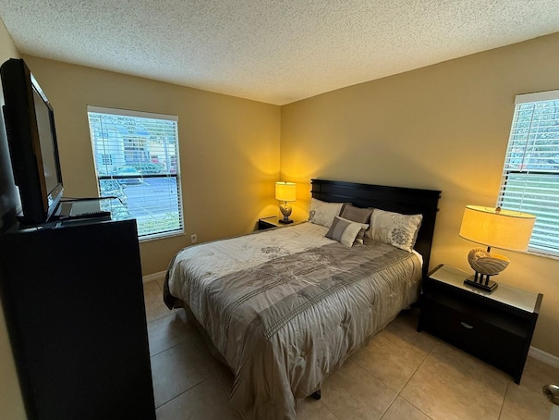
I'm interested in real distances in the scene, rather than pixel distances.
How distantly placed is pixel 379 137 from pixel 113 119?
9.88 feet

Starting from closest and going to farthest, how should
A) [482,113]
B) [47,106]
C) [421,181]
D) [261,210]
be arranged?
[47,106] → [482,113] → [421,181] → [261,210]

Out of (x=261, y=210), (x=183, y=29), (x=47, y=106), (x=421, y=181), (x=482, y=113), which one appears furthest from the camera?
(x=261, y=210)

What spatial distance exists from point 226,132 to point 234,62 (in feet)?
4.03

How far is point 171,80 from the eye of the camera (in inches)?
107

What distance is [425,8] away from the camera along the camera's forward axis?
1.49m

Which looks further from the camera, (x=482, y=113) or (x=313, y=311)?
(x=482, y=113)

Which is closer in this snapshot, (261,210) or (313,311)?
(313,311)

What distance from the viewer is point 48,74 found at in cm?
212

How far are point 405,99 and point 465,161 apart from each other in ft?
2.90

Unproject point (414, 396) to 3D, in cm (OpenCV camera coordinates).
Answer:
(90, 125, 163)

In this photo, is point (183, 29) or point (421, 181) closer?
point (183, 29)

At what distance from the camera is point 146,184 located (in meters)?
2.85

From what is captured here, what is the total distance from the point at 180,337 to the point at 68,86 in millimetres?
2615

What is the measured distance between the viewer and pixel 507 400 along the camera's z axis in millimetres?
1644

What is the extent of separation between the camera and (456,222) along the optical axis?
90.9 inches

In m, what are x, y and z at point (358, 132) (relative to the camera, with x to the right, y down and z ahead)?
(0.99, -0.97, 2.96)

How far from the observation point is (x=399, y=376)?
1.78 metres

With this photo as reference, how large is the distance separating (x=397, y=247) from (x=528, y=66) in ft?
5.76

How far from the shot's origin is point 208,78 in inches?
105

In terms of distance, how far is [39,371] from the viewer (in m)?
1.00

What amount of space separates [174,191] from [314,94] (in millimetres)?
2386

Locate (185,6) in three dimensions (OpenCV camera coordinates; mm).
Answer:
(-596, -1275, 1441)
